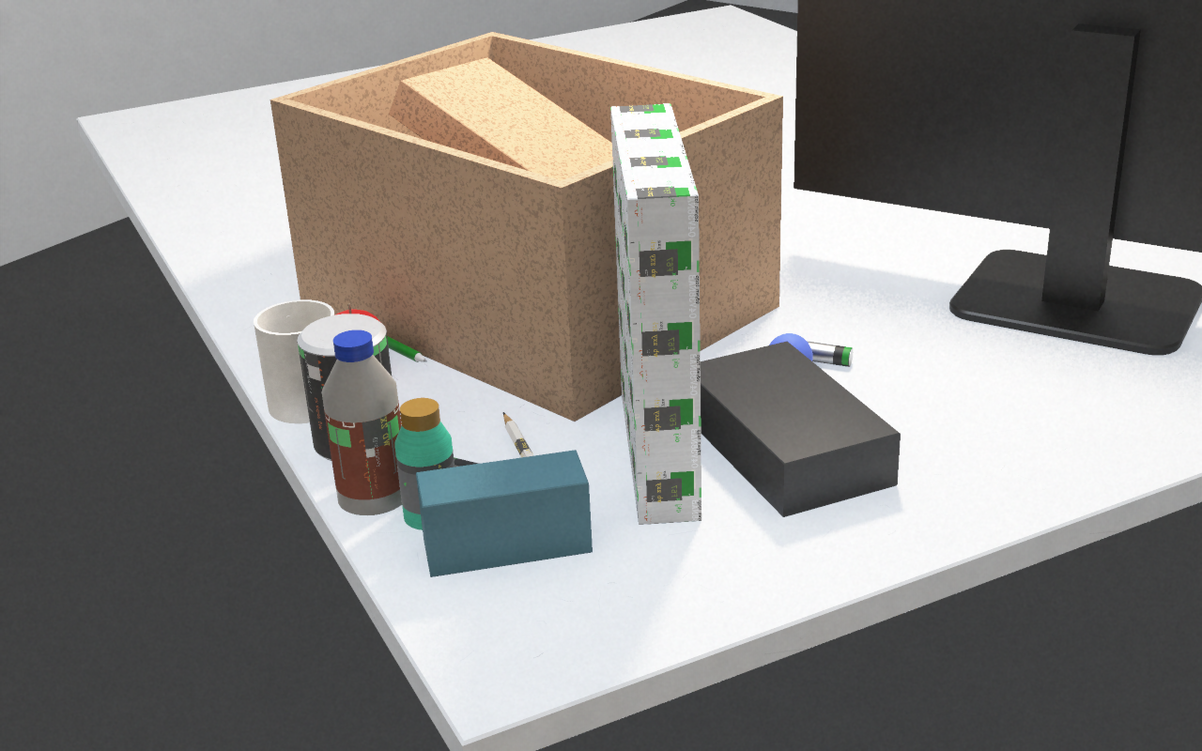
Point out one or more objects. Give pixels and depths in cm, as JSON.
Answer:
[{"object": "bottle", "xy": [362, 427], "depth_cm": 114.2}]

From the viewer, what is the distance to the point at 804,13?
1.477 m

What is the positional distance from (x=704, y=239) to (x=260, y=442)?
4.848ft

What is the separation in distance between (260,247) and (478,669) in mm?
821

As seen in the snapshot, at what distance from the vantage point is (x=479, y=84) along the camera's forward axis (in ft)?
4.719

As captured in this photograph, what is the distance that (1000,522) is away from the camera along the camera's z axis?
1136 mm

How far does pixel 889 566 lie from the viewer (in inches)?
42.96

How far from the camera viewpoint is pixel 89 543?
2374mm

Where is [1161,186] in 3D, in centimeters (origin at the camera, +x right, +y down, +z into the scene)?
(52.3, -17.7, 137.3)

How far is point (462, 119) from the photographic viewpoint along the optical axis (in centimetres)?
136.4

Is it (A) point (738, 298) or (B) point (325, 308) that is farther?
(A) point (738, 298)

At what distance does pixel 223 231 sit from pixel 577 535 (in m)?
0.806

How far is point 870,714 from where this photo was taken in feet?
6.365

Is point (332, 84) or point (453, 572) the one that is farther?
point (332, 84)

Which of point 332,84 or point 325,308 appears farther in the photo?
point 332,84

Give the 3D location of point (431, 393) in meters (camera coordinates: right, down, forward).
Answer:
(-0.156, 0.017, 1.357)

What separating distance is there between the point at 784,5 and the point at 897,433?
4200 mm

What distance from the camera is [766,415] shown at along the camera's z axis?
1.196 m
